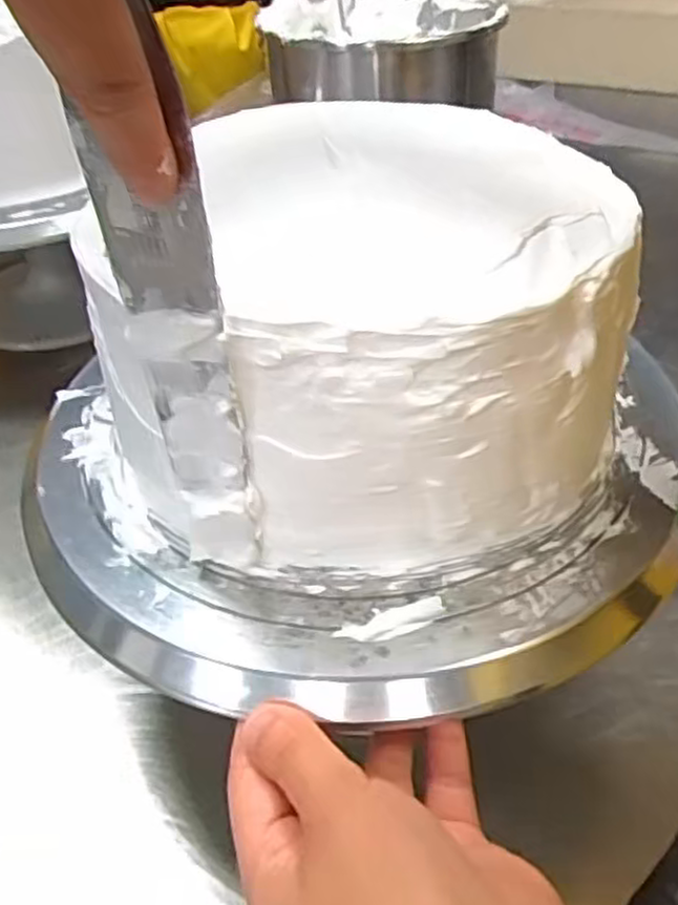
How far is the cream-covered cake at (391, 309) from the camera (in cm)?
30.5
